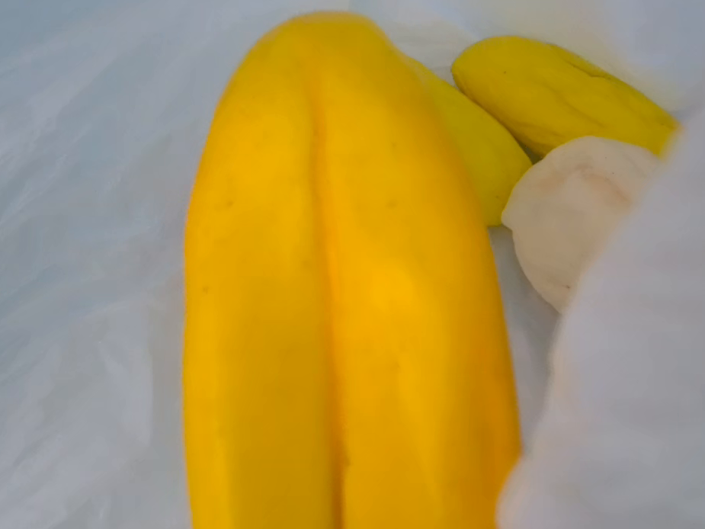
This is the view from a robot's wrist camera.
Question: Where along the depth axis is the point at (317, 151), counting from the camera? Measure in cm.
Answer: Maybe 6.8 centimeters.

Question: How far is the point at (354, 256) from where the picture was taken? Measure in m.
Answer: 0.065 meters or so.

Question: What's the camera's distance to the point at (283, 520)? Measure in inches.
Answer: Roughly 2.3 inches.

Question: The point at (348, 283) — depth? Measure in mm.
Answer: Depth: 65 millimeters.

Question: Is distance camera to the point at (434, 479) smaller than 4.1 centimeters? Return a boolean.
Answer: False

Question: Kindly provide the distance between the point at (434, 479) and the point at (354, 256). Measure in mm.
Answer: That's roughly 25 millimeters.

